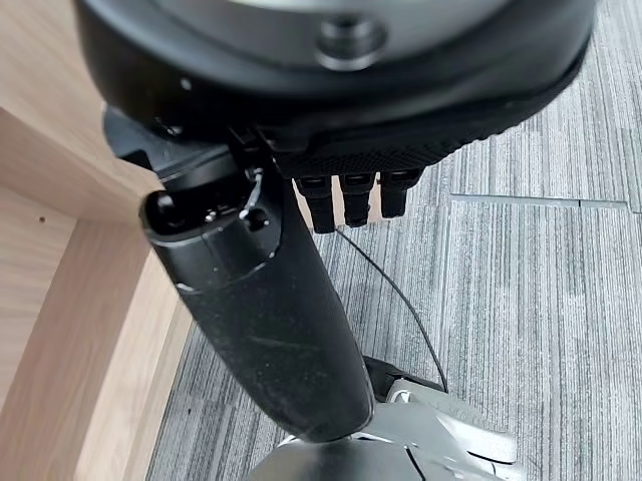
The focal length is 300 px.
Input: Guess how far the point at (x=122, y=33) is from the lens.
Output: 4.3 cm
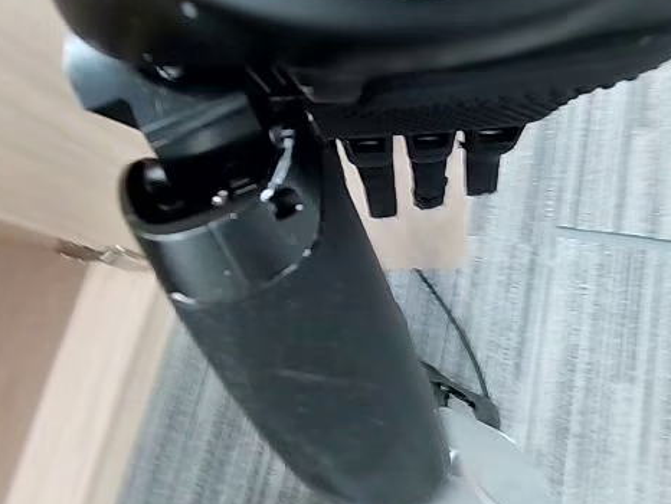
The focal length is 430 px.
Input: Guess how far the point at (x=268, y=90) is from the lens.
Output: 6.4 cm
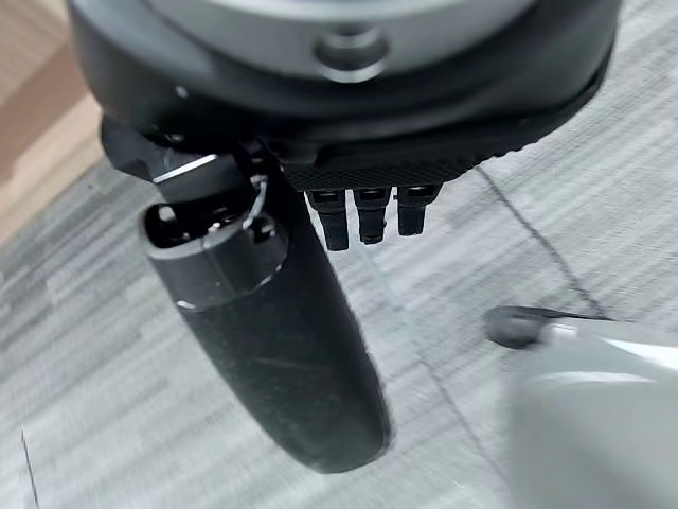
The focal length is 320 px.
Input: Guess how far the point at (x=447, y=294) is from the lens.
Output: 59.3 cm
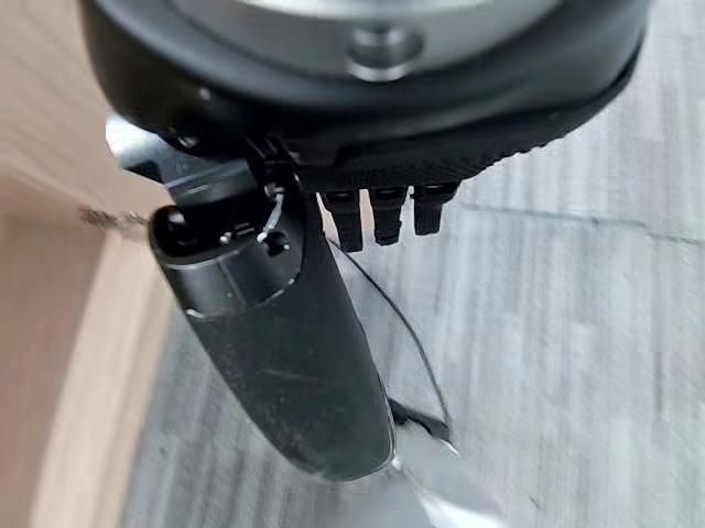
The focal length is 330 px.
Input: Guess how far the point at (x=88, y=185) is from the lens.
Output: 38.4 cm
